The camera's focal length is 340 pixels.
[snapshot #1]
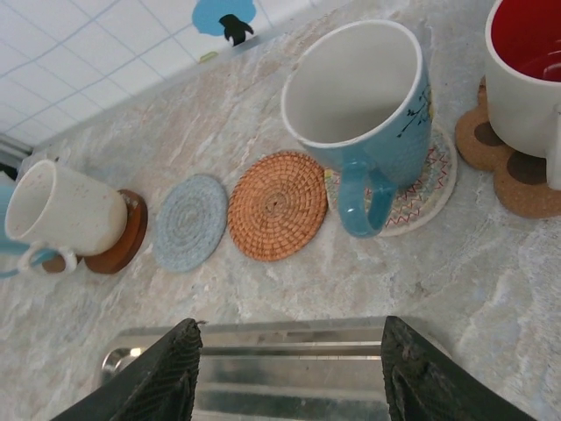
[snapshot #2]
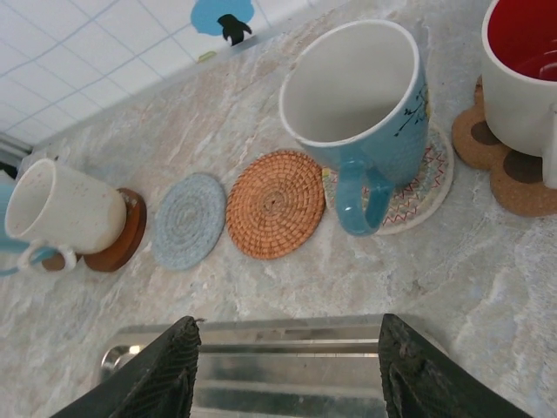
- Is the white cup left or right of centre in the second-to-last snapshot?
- Left.
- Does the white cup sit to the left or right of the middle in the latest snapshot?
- Left.
